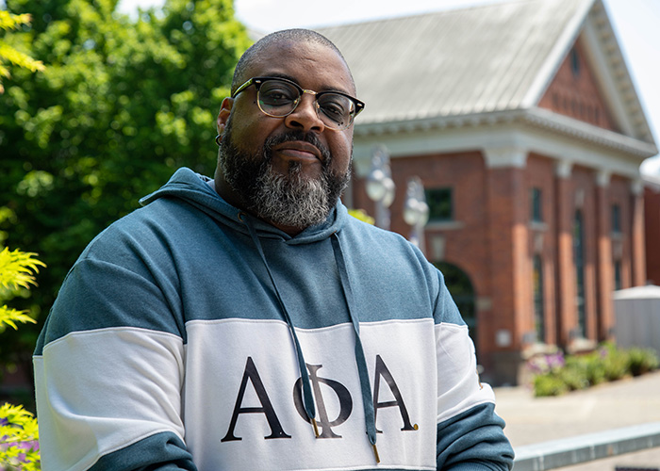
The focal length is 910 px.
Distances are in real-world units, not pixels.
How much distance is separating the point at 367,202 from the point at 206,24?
9460mm

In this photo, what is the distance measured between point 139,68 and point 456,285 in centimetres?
1230

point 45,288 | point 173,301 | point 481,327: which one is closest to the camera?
point 173,301

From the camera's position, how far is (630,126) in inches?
1400

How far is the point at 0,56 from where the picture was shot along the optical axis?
3.74 m

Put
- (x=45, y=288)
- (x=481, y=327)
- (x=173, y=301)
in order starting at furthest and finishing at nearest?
(x=481, y=327), (x=45, y=288), (x=173, y=301)

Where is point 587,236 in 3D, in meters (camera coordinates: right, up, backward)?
(9.25, -0.05, -32.81)

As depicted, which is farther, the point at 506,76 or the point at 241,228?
the point at 506,76

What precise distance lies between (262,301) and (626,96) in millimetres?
34730

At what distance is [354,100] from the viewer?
2463mm

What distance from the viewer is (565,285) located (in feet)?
100

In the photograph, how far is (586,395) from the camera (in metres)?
22.8

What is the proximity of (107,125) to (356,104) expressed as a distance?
67.3ft

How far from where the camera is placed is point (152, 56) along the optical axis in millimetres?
21281

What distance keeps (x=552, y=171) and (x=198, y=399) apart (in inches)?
1152

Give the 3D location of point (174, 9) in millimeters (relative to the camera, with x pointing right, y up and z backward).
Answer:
(-3728, 5428, -21984)

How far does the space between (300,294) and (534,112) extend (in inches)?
1000

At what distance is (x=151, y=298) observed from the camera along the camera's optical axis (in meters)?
2.09

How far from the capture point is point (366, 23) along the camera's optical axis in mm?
34469

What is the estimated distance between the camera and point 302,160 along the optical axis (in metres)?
2.37

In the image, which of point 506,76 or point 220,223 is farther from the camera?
point 506,76

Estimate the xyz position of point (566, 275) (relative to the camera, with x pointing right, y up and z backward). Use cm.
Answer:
(791, -134, -3061)

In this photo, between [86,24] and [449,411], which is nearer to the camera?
[449,411]
